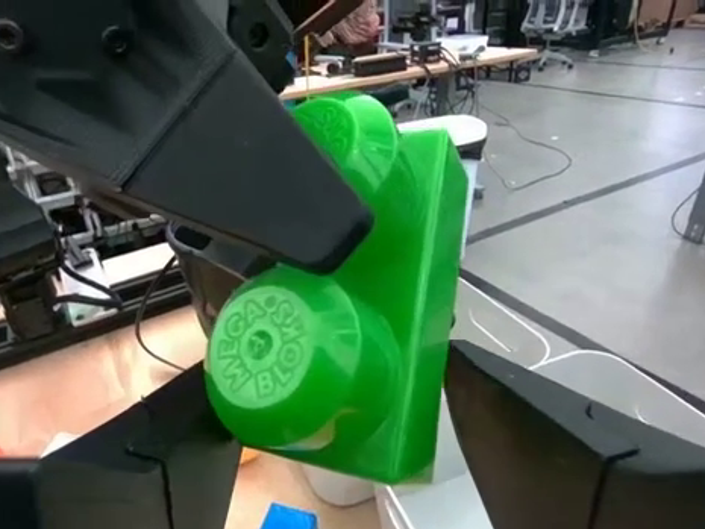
end effector lateral offset to the small blue block (mm): left by 11
the small blue block along-axis offset from the fingertips (mm): 137
Vertical end effector aim correction toward the small blue block (wrist cam): down
